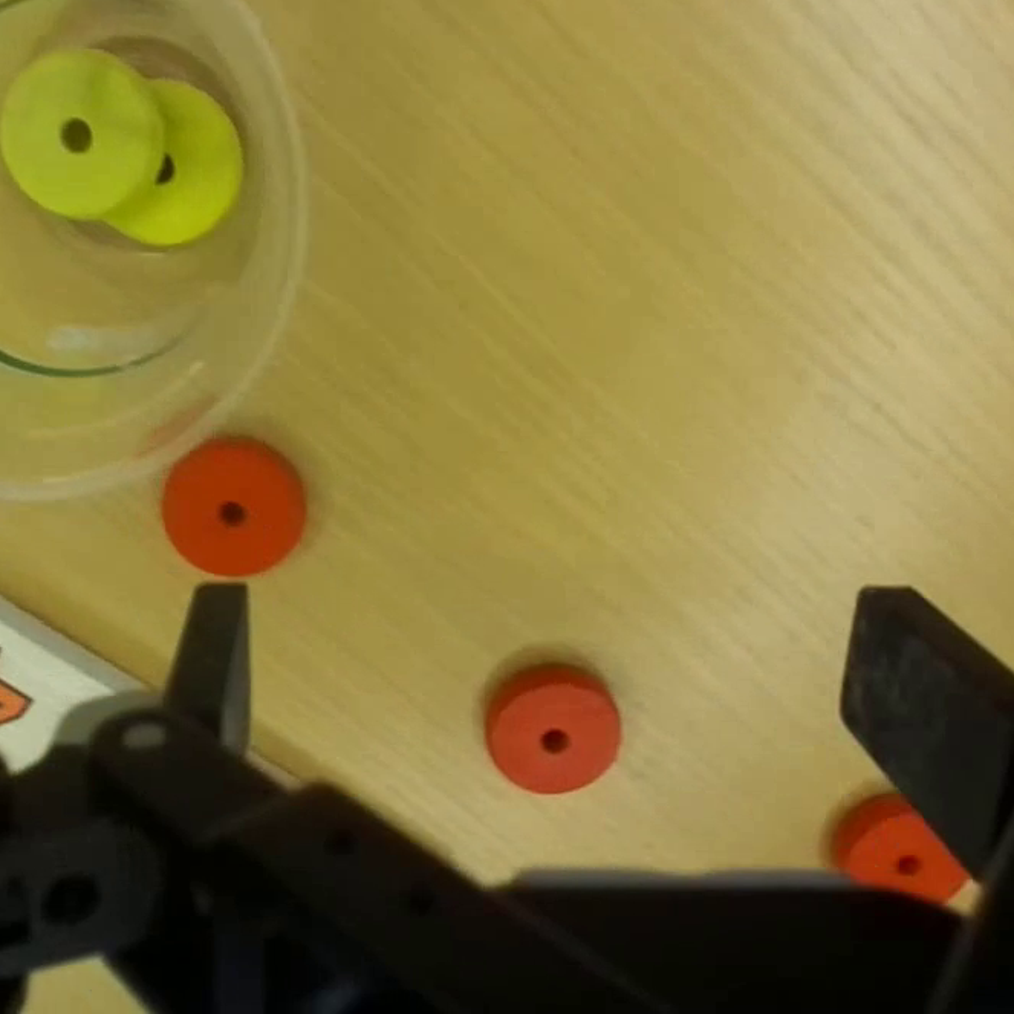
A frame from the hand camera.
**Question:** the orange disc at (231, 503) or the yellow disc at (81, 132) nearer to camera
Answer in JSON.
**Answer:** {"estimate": "yellow disc"}

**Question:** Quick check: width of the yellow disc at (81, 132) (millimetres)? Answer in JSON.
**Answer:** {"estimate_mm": 37}

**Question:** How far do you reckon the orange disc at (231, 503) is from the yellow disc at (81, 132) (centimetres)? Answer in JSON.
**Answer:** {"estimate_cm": 9.9}

